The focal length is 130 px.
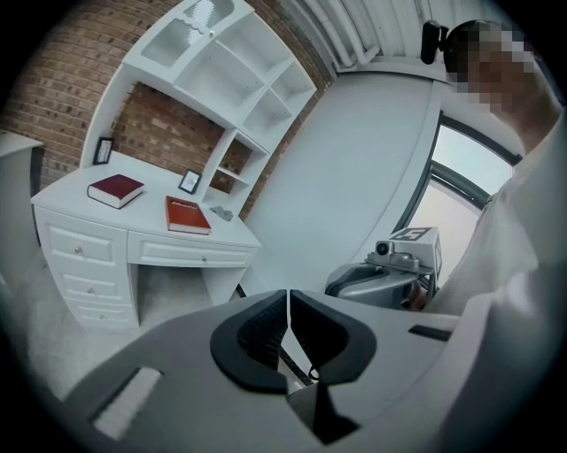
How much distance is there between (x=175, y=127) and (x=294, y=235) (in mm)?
1145

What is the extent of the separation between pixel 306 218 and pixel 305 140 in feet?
2.518

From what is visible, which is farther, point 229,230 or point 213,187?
point 213,187

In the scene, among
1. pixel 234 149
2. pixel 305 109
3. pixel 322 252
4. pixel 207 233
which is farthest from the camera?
pixel 305 109

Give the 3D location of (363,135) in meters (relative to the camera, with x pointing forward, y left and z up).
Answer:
(0.817, -0.578, 0.659)

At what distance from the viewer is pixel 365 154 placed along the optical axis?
31.40 inches

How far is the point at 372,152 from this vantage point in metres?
0.769

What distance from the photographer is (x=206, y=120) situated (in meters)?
0.719

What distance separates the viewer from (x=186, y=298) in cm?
87.2

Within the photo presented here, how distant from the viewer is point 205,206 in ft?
2.534

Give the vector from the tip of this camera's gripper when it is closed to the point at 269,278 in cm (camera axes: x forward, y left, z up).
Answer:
(97.6, 14.8, -41.1)

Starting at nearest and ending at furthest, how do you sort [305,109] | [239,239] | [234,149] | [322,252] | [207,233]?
[207,233], [239,239], [322,252], [234,149], [305,109]

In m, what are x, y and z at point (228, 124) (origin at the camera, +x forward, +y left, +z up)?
(0.651, 0.344, 0.590)

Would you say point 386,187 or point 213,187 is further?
point 213,187

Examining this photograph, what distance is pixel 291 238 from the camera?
3.394 feet

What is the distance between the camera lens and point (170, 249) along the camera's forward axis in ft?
1.358

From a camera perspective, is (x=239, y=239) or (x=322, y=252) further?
(x=322, y=252)

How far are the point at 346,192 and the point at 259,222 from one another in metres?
0.822

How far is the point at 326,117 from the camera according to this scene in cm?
104.3

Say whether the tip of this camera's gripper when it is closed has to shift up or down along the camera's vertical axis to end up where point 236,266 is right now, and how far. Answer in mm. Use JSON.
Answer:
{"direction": "down", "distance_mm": 188}

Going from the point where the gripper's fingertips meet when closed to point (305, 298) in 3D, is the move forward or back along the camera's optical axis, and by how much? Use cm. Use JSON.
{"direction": "back", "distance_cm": 2.3}

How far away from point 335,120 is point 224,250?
1329mm

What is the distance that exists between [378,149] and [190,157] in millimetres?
1325

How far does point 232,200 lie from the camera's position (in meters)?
1.008

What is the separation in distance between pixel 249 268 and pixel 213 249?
0.757 m

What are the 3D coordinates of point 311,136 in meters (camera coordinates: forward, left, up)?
(1.103, -0.232, 0.806)

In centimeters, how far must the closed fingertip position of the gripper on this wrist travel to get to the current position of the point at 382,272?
11.4
